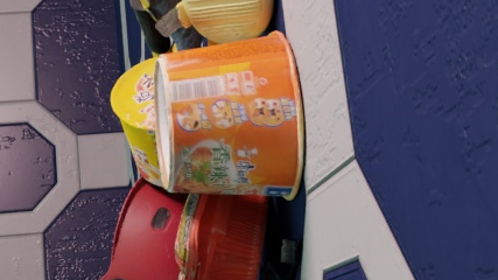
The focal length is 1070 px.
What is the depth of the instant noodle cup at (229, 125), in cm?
94.0
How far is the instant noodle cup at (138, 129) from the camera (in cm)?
126.7
